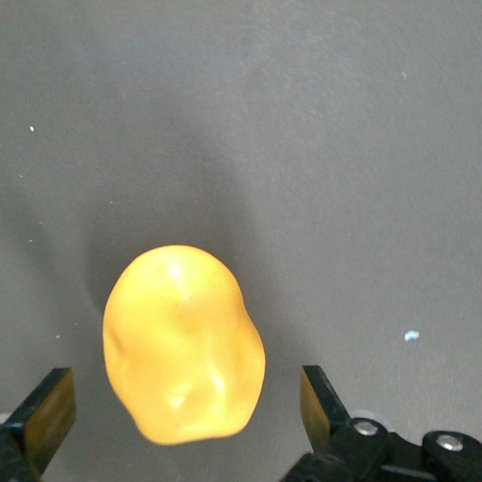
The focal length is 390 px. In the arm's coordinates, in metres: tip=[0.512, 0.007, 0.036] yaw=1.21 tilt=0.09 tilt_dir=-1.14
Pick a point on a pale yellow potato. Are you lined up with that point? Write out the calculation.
Pale yellow potato: pixel (184, 345)
Spot straight below the gripper: (188, 392)
Offset right in the image ≈ 0.000 m
Offset up in the image ≈ 0.025 m
Image right, in the arm's axes = (cos(yaw), sin(yaw)) = (cos(1.21), sin(1.21)) = (0.353, 0.936)
Image up, in the arm's axes = (-sin(yaw), cos(yaw)) = (-0.936, 0.353)
Move = offset right * image right + offset up * image up = 0.000 * (0.353, 0.936) + 0.025 * (-0.936, 0.353) = (-0.023, 0.009) m
Goal = tip + move = (0.512, 0.007) + (-0.023, 0.009) = (0.489, 0.016) m
Length of the move = sqrt((-0.023)^2 + 0.009^2) = 0.025 m
Lined up (within 0.02 m)? 0.025 >= 0.02, so no
